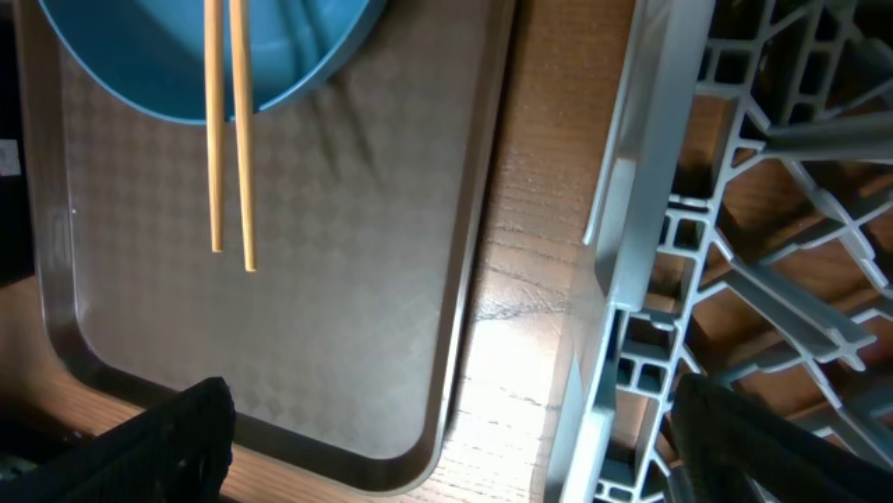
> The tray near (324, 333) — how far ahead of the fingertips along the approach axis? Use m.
About 0.150 m
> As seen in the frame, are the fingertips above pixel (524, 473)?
Yes
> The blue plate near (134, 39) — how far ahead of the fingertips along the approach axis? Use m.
About 0.192 m
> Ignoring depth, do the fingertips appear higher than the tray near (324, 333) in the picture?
No
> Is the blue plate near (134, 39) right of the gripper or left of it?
Left
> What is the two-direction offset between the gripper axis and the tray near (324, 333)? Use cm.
Left by 7.0 cm, down by 8.5 cm
